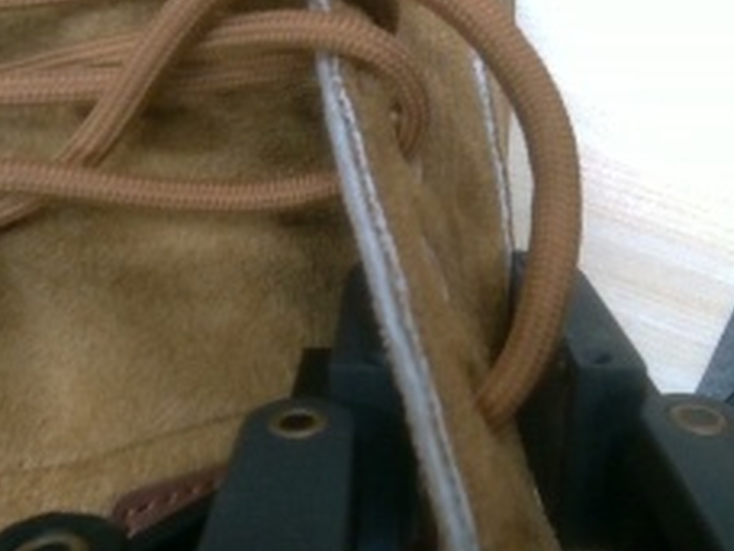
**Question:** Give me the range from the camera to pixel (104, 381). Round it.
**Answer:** 4 in

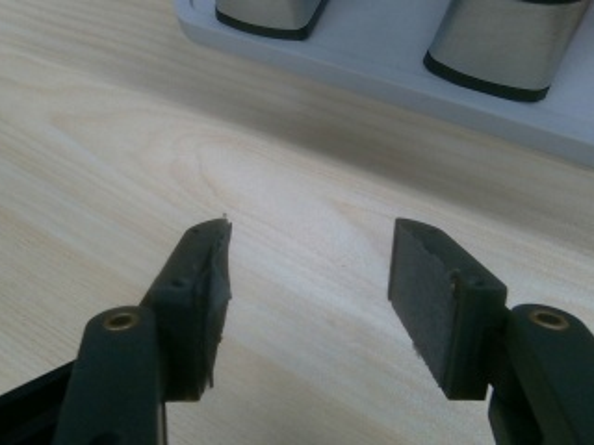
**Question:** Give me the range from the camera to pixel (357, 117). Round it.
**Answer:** 7 in

